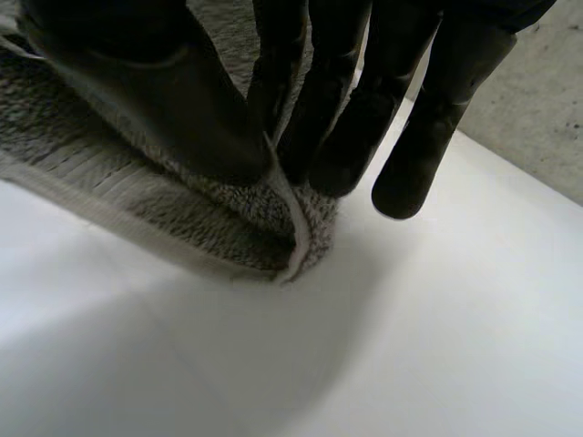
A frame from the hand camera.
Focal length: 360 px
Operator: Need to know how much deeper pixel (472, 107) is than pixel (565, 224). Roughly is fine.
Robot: Approximately 124 mm.
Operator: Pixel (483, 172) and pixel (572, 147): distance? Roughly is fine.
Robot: Approximately 147 mm.
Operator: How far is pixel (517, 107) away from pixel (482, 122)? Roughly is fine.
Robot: Approximately 46 mm.
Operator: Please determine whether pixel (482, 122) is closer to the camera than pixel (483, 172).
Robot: No.
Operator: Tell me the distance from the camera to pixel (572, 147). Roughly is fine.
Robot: Approximately 462 mm.
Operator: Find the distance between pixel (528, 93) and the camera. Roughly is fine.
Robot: Approximately 477 mm.
